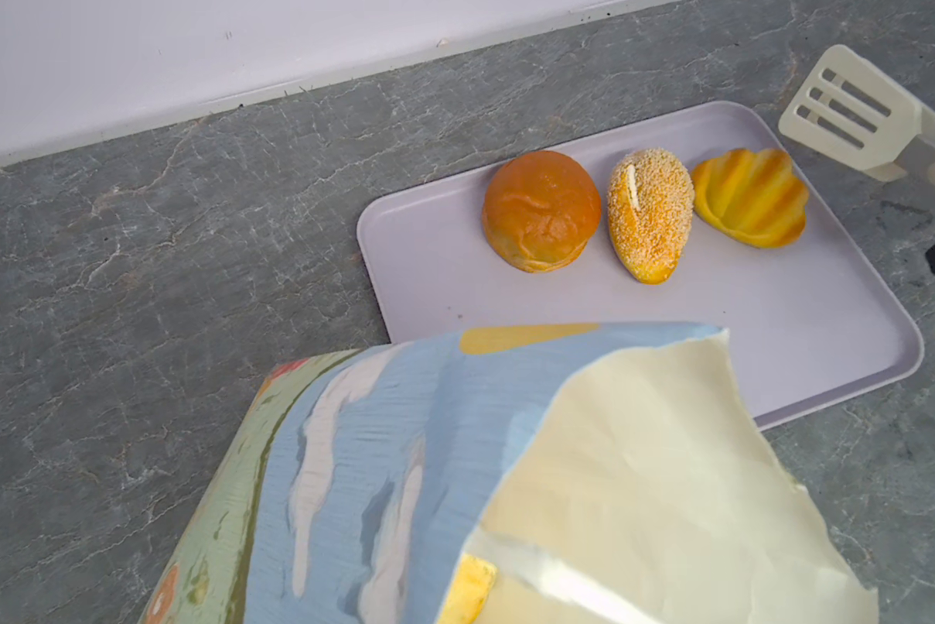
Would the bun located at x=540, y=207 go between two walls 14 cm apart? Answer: yes
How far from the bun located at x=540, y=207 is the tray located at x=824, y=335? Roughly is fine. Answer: 24 cm
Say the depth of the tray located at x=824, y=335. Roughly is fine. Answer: 40 cm
